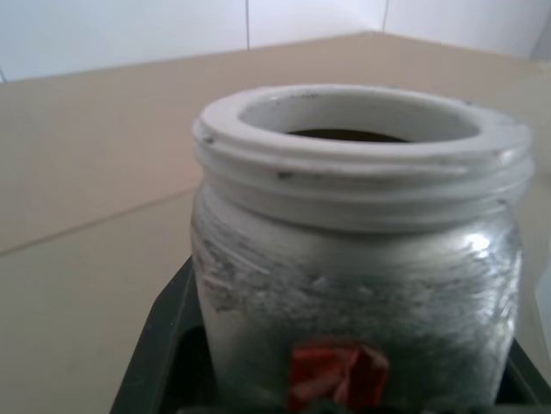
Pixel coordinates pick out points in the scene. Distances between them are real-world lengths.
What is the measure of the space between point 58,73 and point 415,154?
615 millimetres

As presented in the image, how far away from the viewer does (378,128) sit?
0.070 m

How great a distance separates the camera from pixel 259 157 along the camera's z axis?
0.065 m

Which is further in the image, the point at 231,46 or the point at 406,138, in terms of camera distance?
the point at 231,46

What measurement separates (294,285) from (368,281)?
0.044ft

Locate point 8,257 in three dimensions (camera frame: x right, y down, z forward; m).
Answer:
(-0.154, 0.029, 0.193)

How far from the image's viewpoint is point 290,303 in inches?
2.40

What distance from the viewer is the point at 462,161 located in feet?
0.211

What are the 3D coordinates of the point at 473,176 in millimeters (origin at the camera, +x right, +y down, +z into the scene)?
(38, -6, 65)

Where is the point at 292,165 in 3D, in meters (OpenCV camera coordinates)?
(0.003, -0.008, 0.064)

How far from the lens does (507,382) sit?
0.207 ft

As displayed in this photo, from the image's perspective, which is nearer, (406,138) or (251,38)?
(406,138)

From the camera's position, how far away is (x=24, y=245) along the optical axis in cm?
20.2

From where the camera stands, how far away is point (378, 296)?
0.201ft

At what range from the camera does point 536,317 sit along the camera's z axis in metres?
0.157

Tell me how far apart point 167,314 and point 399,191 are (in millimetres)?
50

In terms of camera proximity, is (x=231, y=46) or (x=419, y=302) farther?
(x=231, y=46)

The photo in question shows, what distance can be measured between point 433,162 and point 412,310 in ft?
0.090

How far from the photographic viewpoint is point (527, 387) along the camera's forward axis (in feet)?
0.199
